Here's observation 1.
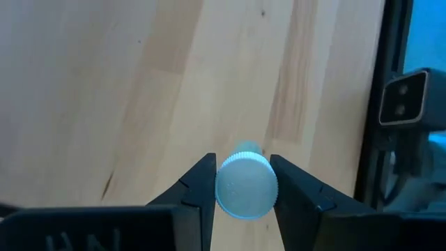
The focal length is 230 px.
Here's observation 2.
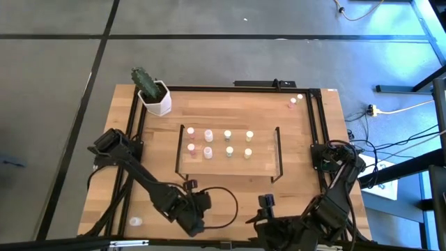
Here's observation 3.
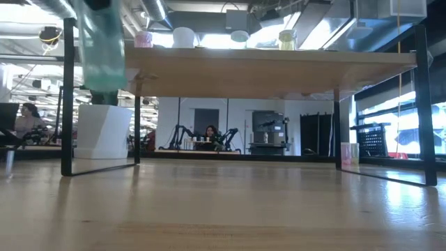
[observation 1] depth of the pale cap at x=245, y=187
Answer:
3.4 inches.
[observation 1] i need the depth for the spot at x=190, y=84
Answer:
8.9 inches.
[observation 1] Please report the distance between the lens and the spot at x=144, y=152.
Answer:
8.6 inches.
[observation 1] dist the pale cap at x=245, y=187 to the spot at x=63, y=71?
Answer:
9.2 inches.
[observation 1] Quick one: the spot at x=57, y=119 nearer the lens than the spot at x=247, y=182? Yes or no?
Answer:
No.
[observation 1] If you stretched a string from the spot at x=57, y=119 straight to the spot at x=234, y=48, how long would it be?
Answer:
7.5 inches.
